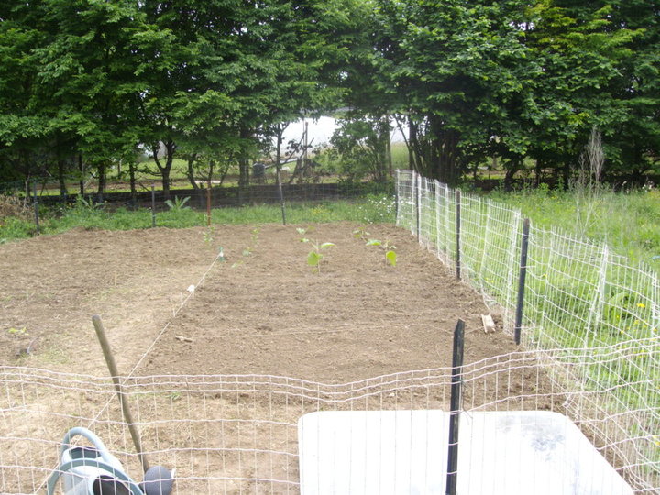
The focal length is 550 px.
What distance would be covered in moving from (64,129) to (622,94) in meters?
12.2

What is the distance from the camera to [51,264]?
7559 millimetres

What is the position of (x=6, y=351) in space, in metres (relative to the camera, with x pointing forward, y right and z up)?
(4.52, -2.68, -0.86)

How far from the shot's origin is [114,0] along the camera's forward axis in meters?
10.5

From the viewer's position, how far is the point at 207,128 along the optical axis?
11141 mm

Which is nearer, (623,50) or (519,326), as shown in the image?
(519,326)

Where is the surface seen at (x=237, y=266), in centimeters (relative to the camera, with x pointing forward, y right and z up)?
(718, -121, -25)

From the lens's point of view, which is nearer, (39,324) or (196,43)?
(39,324)

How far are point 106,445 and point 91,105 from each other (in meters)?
9.36

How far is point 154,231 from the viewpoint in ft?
32.4

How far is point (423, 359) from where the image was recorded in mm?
4133

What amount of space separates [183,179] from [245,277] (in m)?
7.22

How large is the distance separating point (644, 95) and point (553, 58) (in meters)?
2.74

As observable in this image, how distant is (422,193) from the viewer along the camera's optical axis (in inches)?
348

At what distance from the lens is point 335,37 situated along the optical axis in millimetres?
12289

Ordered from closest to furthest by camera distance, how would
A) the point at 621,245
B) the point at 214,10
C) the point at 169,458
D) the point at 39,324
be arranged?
1. the point at 169,458
2. the point at 39,324
3. the point at 621,245
4. the point at 214,10

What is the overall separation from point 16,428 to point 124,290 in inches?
116

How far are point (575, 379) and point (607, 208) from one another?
18.2 ft

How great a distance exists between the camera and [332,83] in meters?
12.7

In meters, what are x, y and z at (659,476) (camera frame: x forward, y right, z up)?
(2.75, 1.66, -1.15)

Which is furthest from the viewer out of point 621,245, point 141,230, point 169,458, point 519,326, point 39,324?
point 141,230

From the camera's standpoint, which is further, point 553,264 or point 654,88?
point 654,88

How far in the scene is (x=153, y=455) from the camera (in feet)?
10.2
